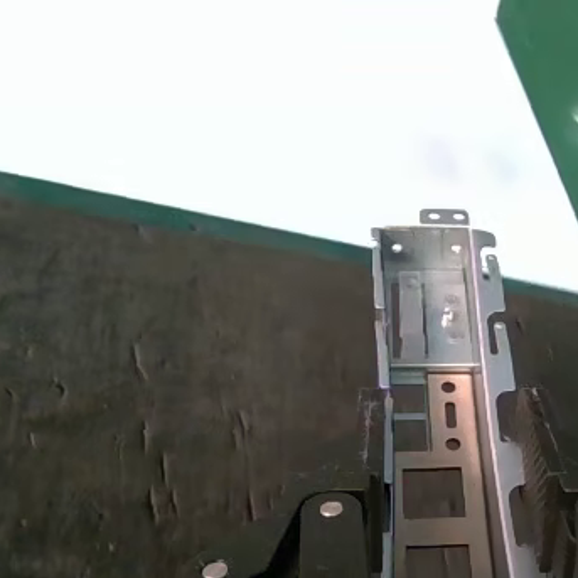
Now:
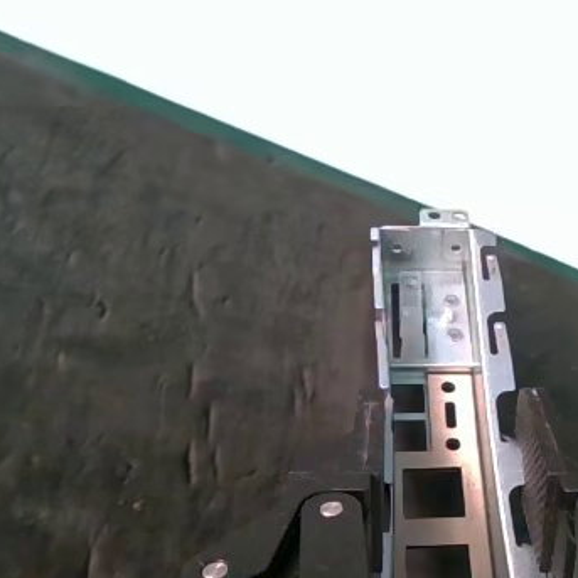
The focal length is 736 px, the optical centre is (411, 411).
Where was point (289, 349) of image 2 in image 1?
[224, 395]
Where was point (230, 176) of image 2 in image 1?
[154, 252]
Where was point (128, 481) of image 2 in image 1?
[102, 528]
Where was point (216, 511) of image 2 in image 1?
[179, 541]
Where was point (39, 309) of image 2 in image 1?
[8, 399]
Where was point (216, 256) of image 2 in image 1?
[151, 326]
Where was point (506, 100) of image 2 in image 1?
[420, 108]
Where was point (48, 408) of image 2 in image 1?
[27, 480]
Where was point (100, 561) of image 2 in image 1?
out of view
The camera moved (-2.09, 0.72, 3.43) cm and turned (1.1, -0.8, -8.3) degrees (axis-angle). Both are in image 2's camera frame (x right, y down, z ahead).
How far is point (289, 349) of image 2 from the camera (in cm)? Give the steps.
Match in image 1: (224, 395)
Lens distortion: small
Without the rotation = (224, 395) rotated by (-1.1, 0.8, 8.3) degrees = (238, 383)
Disparity in x = 238 - 289 = -51 px
Pixels from centre = 238 - 411 = -173 px
Depth = (focal length × move right - pixels from centre × move ahead) / disparity = (736 × (-2.09) - (-173) × 3.43) / (-51) = (-1538.24 - (-593.39)) / (-51) = -944.85 / (-51) = 18.5 cm
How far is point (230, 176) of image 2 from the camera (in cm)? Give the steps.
Match in image 1: (154, 252)
Lens distortion: small
Without the rotation = (154, 252) rotated by (-1.1, 0.8, 8.3) degrees = (191, 233)
Disparity in y = 233 - 176 = 57 px
Pixels from centre = 233 - 411 = -178 px
Depth = (focal length × move down - pixels from centre × move ahead) / disparity = (736 × 0.72 - (-178) × 3.43) / 57 = (529.92 - (-610.54)) / 57 = 1140.46 / 57 = 20.0 cm
